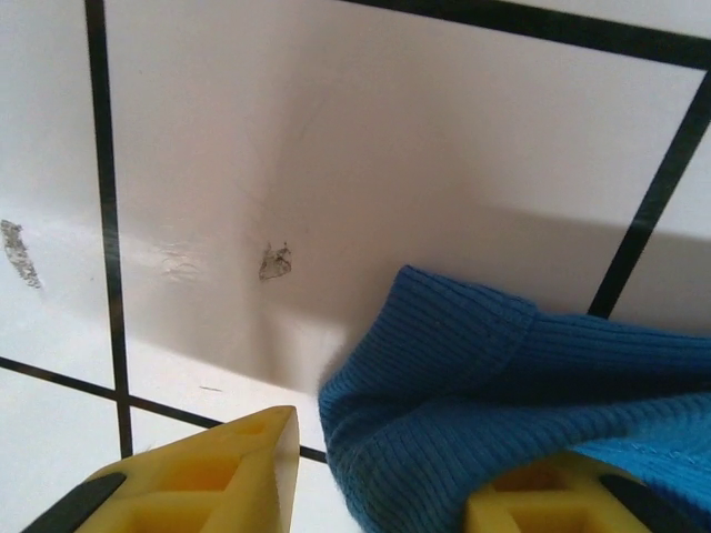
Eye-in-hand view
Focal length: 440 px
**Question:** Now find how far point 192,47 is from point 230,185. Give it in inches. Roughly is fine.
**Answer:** About 1 inch.

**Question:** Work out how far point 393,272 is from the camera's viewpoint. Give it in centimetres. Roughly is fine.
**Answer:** Maybe 9 centimetres.

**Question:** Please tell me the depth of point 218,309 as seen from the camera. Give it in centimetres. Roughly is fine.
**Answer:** Maybe 10 centimetres.

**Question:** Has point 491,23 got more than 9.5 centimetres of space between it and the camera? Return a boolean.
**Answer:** False

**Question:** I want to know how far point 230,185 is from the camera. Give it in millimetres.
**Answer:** Somewhere near 85 millimetres.

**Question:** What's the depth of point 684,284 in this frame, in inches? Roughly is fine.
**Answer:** Close to 3 inches.

